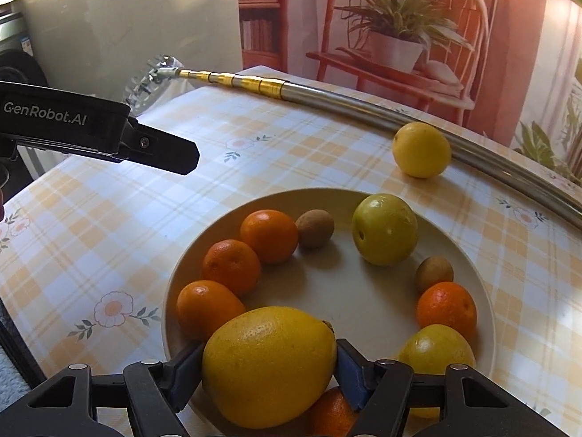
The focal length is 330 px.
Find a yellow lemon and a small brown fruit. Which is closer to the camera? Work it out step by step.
Yellow lemon: at (433, 347), depth ≈ 14.0 cm
Small brown fruit: at (314, 225), depth ≈ 22.3 cm
Depths: 14.0 < 22.3
Answer: yellow lemon
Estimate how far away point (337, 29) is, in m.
0.679
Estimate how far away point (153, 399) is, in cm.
7.2
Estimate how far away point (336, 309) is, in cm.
20.4
